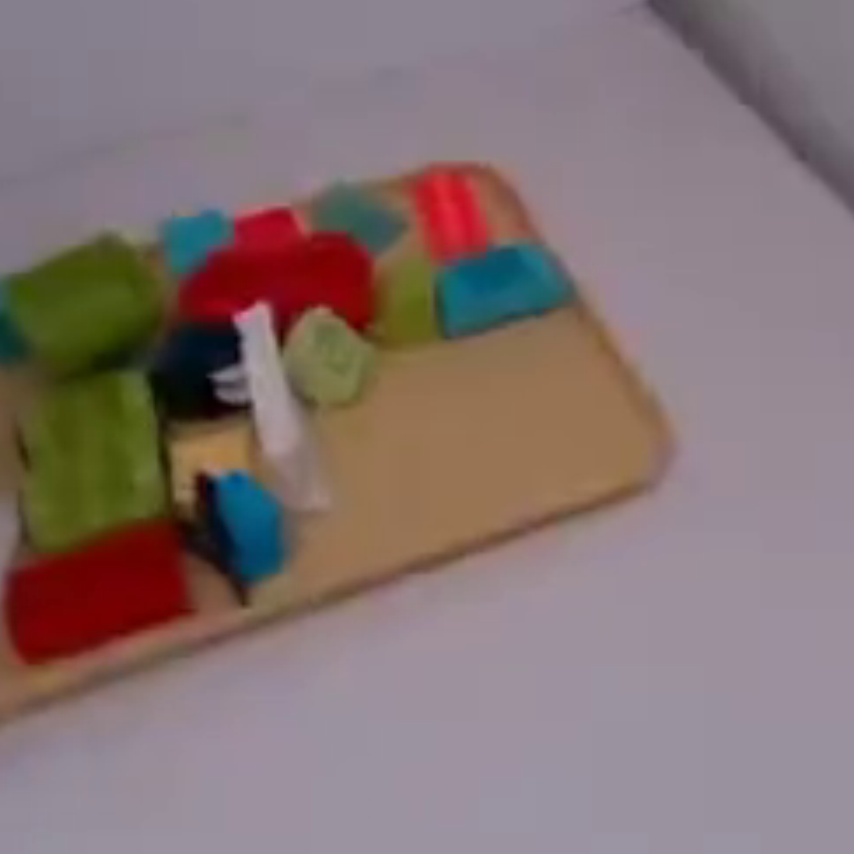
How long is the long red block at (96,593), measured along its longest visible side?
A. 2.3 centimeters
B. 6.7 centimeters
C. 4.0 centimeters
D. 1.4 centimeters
B
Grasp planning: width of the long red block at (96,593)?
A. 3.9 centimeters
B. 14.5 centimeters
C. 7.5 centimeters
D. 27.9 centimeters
A
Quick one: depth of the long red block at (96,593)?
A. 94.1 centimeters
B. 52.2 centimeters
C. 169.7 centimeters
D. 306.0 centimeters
B
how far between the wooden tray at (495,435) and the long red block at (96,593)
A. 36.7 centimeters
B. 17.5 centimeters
B
